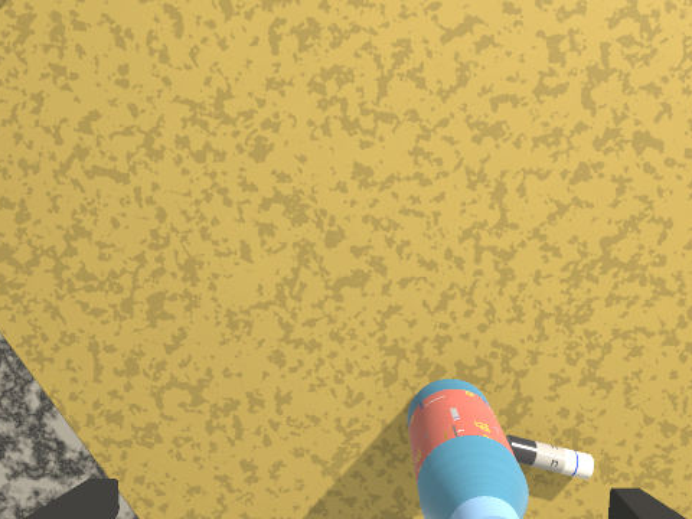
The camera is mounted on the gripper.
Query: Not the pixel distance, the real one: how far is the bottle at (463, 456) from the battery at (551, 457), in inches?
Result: approximately 4.0 in
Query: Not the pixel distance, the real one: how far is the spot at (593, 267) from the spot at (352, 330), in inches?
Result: approximately 5.5 in
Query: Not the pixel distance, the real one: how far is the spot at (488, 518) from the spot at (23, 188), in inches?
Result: approximately 11.4 in
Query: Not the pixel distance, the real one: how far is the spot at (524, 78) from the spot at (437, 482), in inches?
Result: approximately 8.2 in
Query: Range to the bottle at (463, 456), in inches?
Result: approximately 10.0 in
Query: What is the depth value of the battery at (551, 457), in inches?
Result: approximately 12.9 in
